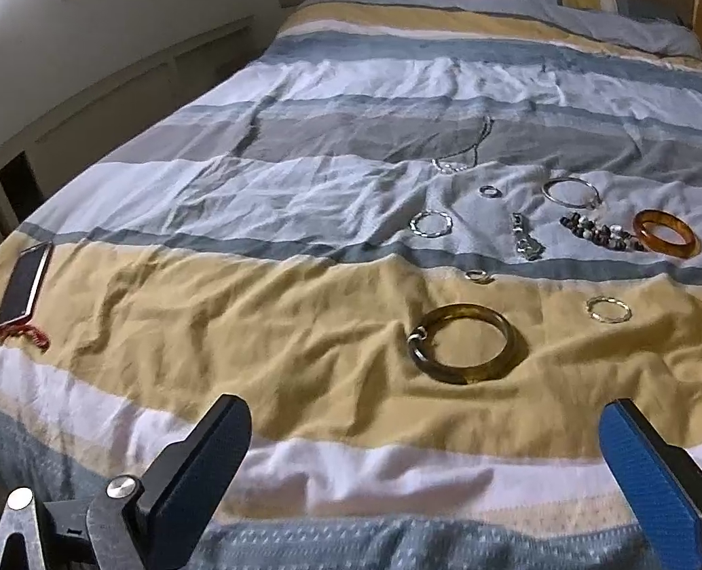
- how far away is the spot at pixel x=388, y=53 from the camera in this shot
Answer in inches. Leave out the unit.
= 40.1
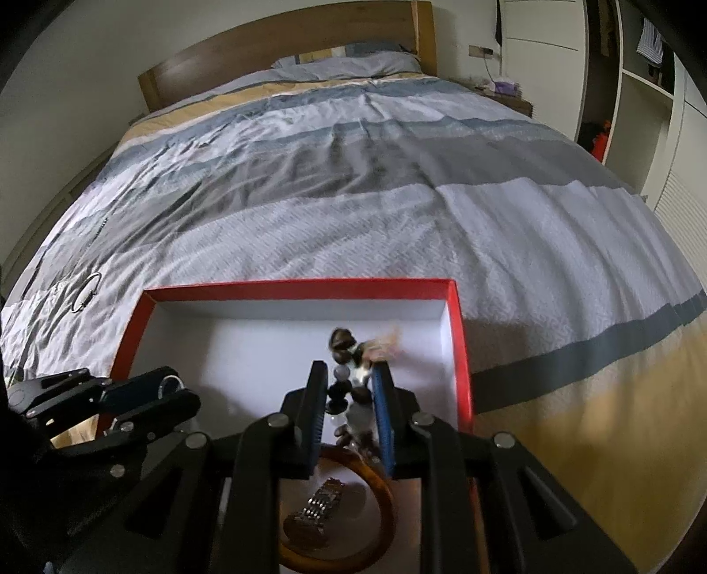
- how far away is the spot at pixel x=159, y=122 from the camera in this shot
Answer in inches. Leave out the unit.
= 35.6
